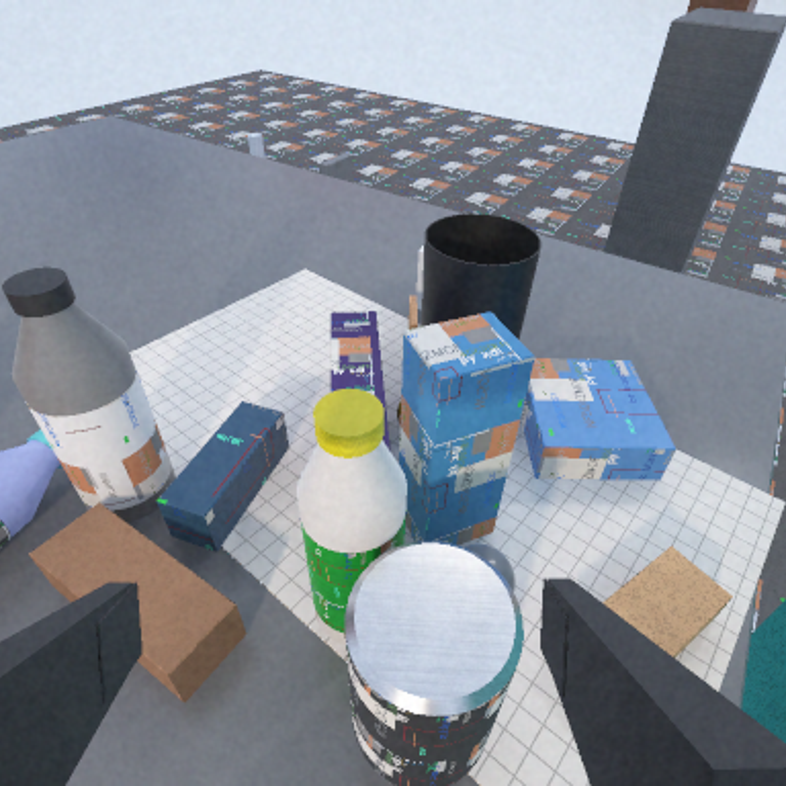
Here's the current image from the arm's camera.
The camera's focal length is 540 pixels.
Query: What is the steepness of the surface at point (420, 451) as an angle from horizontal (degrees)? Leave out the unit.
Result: 90
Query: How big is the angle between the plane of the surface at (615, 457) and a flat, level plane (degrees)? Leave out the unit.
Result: 87
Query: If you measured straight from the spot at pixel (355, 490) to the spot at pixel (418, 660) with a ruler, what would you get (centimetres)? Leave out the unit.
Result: 7
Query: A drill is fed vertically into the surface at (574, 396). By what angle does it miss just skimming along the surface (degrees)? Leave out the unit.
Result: 90
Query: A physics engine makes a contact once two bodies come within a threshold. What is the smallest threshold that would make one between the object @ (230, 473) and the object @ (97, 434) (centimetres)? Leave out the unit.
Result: 2
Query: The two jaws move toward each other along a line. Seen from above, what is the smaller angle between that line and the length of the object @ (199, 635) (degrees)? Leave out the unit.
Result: 34
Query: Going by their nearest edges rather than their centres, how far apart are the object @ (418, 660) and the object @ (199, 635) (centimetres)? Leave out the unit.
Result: 7
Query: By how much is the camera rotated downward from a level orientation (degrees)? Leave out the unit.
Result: 41
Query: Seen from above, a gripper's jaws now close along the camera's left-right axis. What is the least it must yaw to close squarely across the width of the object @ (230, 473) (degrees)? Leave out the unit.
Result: 19
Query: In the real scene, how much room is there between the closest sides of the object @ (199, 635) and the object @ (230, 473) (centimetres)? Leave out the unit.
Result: 2
